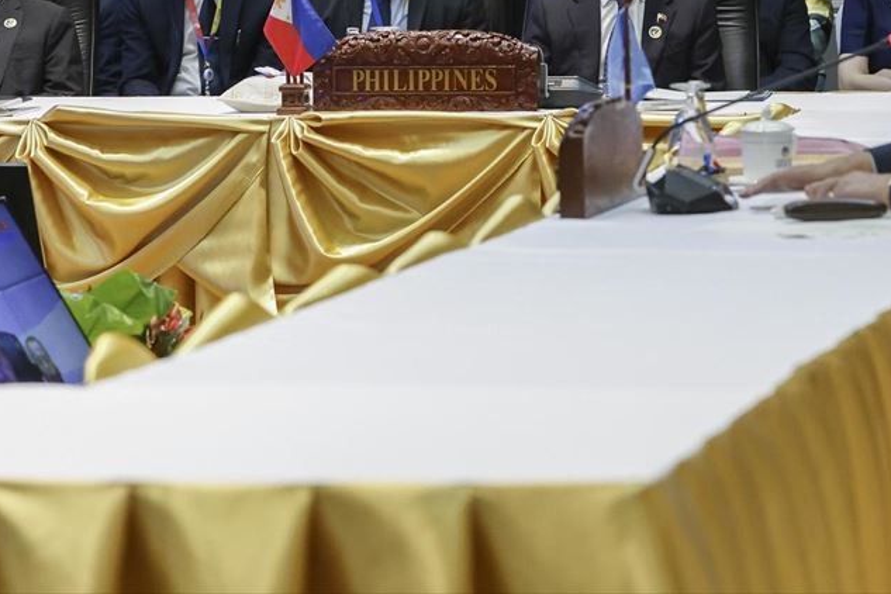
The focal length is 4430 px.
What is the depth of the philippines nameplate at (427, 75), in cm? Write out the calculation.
Edges: (312, 73), (544, 73)
Physical size ≈ 40.4 cm
Apparent size = 544 - 312 = 232 px
Distance from the camera = focal length * physical size / apparent size = 4430 * 40.4 / 232 = 771.4 cm
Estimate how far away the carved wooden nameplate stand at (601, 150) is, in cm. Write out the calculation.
Edges: (602, 98), (602, 214)
Physical size ≈ 13.4 cm
Apparent size = 214 - 98 = 116 px
Distance from the camera = focal length * physical size / apparent size = 4430 * 13.4 / 116 = 511.7 cm
